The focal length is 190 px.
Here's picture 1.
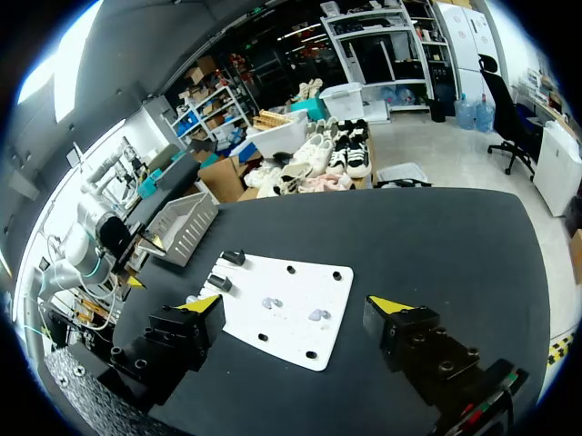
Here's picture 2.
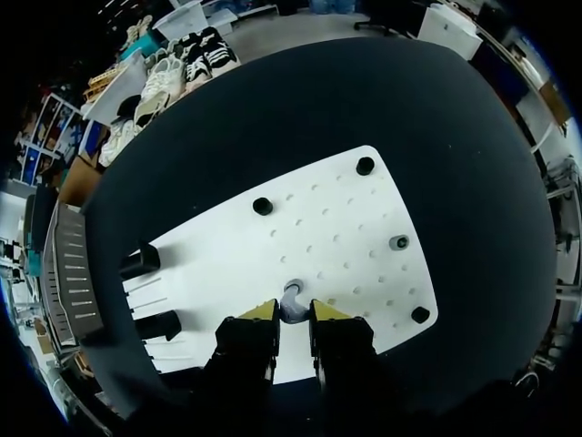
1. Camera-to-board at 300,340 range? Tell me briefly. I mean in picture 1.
9.2 in from the camera.
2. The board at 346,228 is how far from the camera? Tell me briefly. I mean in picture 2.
That's 5.2 in.
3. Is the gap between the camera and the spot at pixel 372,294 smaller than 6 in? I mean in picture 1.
no
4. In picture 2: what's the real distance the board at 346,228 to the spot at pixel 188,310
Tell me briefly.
~5.9 in
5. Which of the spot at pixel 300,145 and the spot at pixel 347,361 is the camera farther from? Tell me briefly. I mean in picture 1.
The spot at pixel 300,145 is more distant.
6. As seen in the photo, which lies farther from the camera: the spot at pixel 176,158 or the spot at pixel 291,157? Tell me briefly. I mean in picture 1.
The spot at pixel 176,158 is further.
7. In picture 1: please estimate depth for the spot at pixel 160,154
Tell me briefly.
113.1 in or so.
